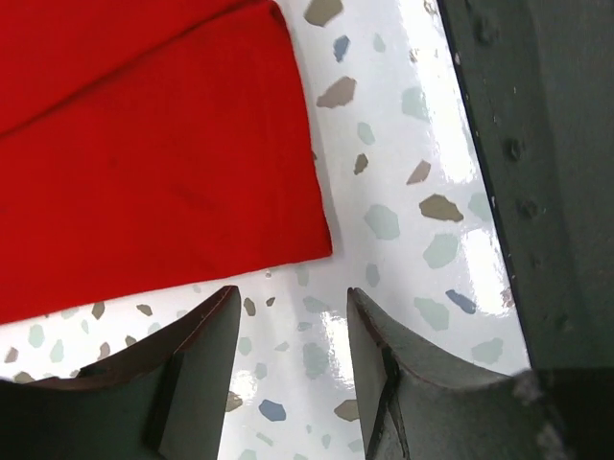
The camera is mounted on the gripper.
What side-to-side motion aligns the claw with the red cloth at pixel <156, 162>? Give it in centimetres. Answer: 8 centimetres left
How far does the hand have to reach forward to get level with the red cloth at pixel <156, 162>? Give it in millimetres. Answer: ~82 millimetres
